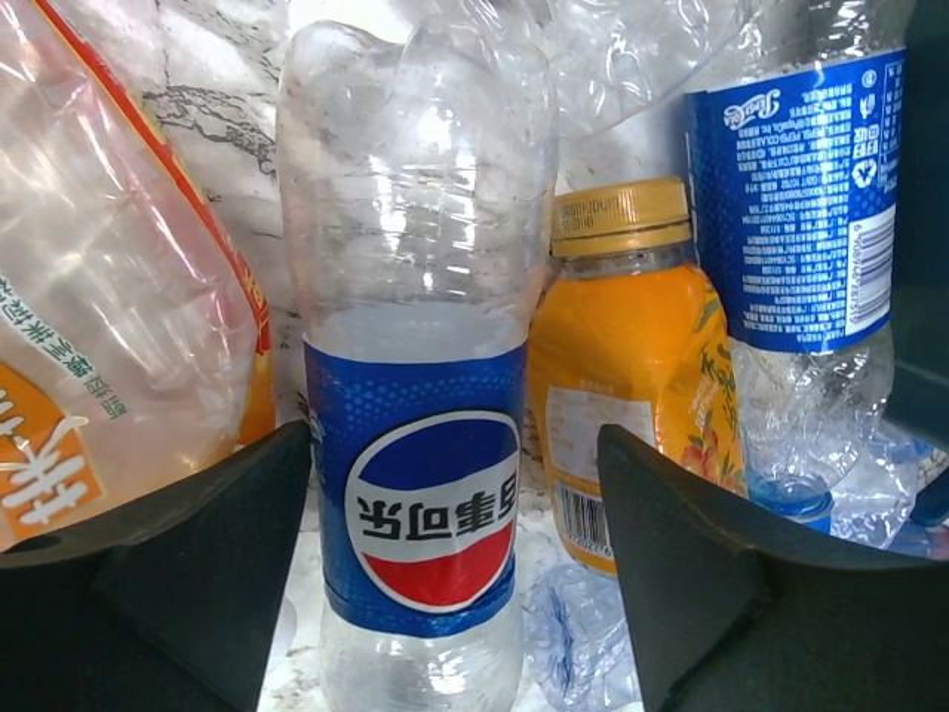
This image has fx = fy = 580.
(1) Which way must you shift to be aligned with the orange bottle: left or right? Answer in JSON.
Solution: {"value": "right"}
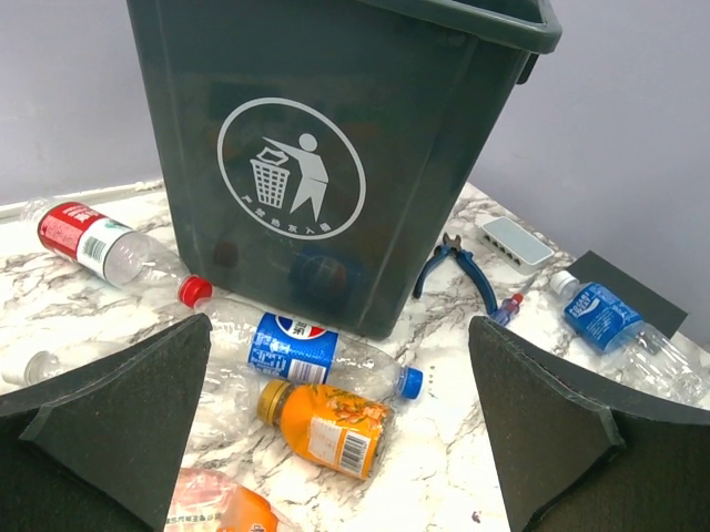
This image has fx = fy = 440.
(2) Which way must you shift to be aligned with the dark green bin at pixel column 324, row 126: left or right? Answer in JSON.
Solution: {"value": "left"}
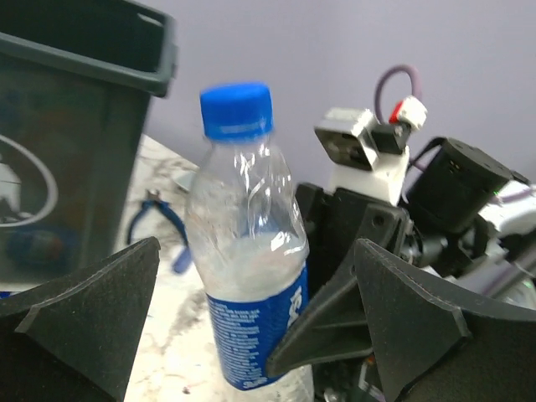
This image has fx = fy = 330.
(3) Which way must you shift to be aligned with the dark green bin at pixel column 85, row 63: left or right? Answer in JSON.
Solution: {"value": "left"}
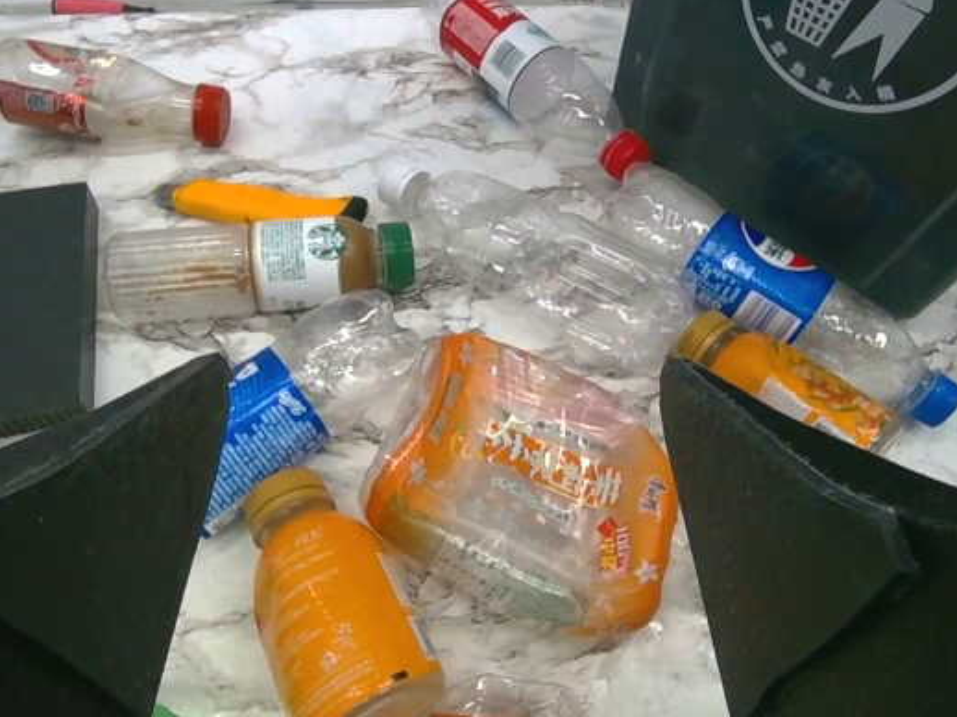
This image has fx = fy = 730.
(4) Which way must you shift to be aligned with the red-labelled bottle at pixel column 84, row 93: left or right? Answer in JSON.
Solution: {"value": "left"}
